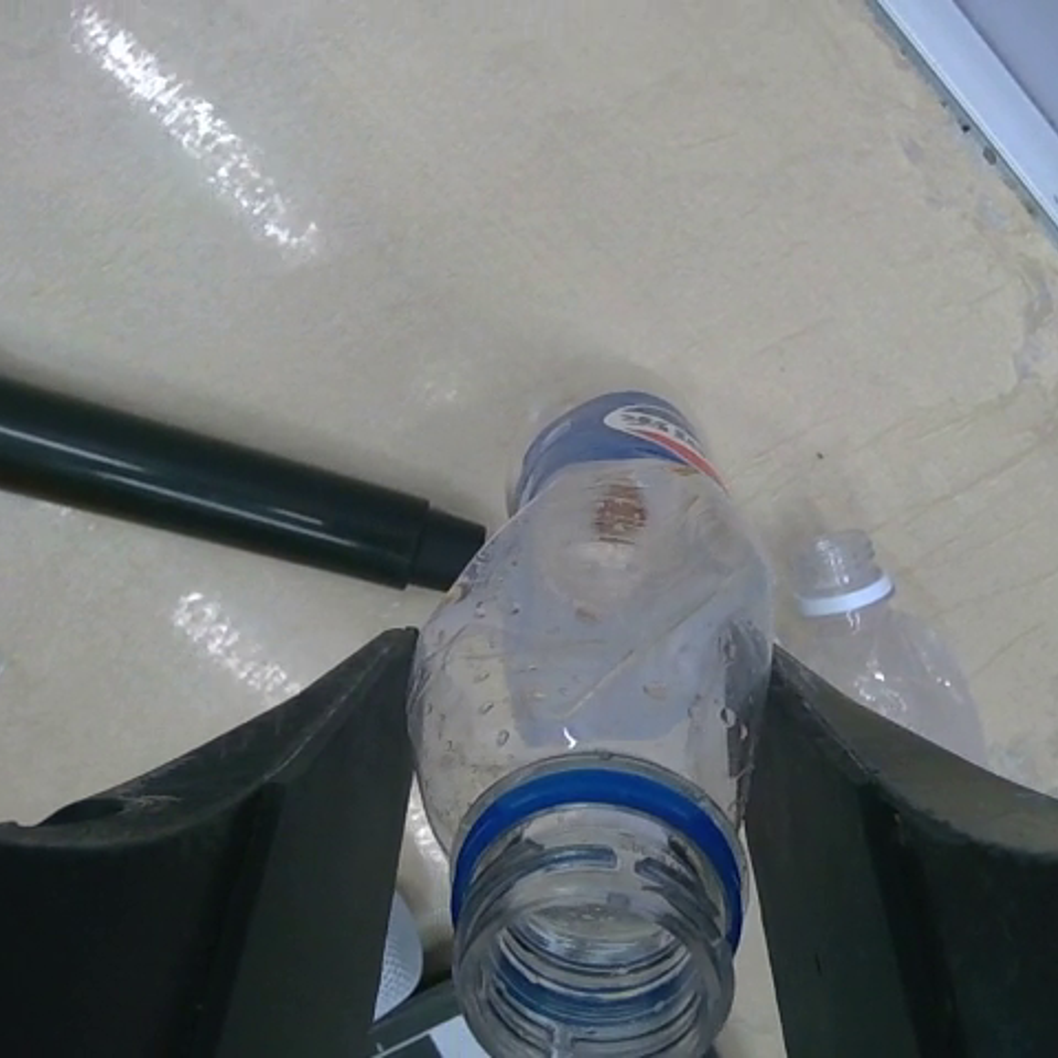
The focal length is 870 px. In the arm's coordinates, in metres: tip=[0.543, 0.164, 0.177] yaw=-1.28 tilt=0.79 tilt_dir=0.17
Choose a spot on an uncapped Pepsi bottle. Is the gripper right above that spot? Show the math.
Uncapped Pepsi bottle: pixel (598, 640)
Where the gripper would land: (573, 646)
Gap right in the image ≈ 0.001 m
Gap up in the image ≈ 0.006 m
Image right, in the arm's axes = (cos(yaw), sin(yaw)) = (cos(-1.28), sin(-1.28)) = (0.287, -0.958)
Image up, in the arm's axes = (-sin(yaw), cos(yaw)) = (0.958, 0.287)
Move = gap right · image right + gap up · image up = 0.001 · (0.287, -0.958) + 0.006 · (0.958, 0.287) = (0.006, 0.001) m
Goal = tip + move = (0.543, 0.164) + (0.006, 0.001) = (0.549, 0.165) m
Length of the move = √(0.006² + 0.001²) = 0.006 m
Lined up (within 0.02 m)? 0.006 < 0.02, so yes
